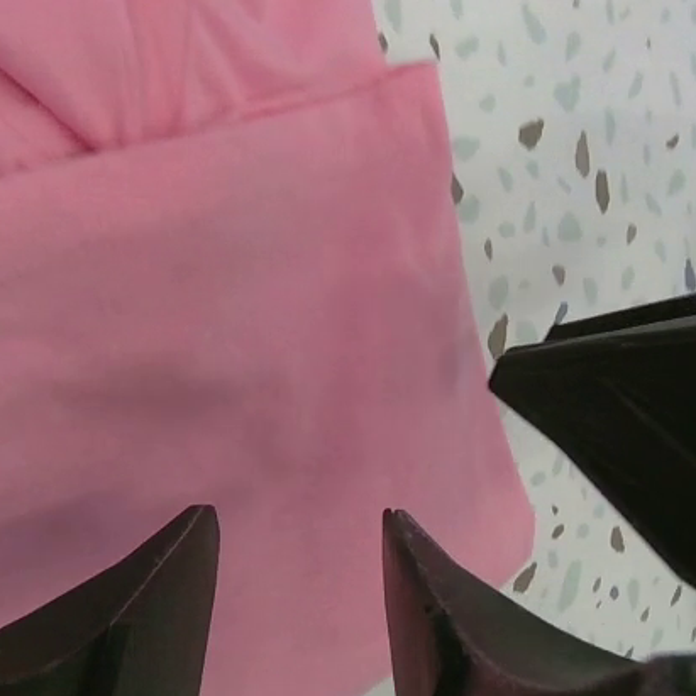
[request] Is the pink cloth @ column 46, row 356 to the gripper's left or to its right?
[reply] left
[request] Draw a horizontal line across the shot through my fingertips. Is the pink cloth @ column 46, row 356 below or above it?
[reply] above
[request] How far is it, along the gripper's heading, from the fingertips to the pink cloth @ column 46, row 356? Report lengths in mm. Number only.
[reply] 45
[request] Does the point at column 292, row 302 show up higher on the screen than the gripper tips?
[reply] yes
